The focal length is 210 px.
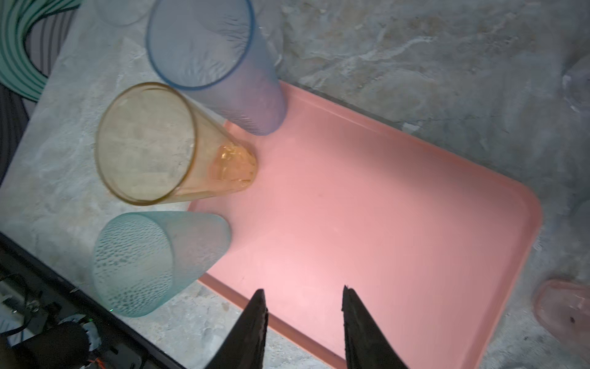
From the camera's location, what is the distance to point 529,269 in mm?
234

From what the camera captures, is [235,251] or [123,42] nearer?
[235,251]

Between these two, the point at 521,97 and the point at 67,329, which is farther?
the point at 67,329

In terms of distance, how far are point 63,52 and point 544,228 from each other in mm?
715

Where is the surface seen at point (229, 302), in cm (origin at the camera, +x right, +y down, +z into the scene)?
(-9.4, 14.9, 27.7)

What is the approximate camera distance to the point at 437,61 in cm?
26.2

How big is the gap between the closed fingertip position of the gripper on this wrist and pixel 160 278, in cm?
13.4

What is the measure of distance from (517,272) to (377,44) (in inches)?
11.96

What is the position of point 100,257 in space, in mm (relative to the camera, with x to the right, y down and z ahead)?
(-153, 53, 158)

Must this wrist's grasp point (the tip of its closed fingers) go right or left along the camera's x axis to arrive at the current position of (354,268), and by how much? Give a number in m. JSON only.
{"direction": "right", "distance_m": 0.068}

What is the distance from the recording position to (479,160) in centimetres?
25.1

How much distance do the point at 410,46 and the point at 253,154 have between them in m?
0.242

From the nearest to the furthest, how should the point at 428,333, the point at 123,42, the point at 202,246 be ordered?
the point at 202,246 < the point at 428,333 < the point at 123,42

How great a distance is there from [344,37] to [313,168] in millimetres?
169

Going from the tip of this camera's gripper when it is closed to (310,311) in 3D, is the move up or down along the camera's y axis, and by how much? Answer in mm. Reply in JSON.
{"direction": "down", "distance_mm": 100}

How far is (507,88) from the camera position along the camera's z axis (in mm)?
250

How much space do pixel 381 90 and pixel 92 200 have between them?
1.449 ft

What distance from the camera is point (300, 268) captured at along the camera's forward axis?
10.44 inches

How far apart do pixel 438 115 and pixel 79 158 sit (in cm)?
51.8

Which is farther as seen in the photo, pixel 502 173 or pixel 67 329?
pixel 67 329

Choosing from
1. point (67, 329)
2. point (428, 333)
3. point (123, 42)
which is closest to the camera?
point (428, 333)

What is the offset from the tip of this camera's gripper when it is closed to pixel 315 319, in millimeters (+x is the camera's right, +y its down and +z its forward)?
(20, 109, 164)

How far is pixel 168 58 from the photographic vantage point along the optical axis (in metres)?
0.165

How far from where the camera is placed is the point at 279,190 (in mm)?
276

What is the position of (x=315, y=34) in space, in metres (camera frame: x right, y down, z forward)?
(0.023, -0.189, 0.284)

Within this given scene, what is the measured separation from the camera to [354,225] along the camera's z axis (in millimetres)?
260

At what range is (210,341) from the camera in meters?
0.279
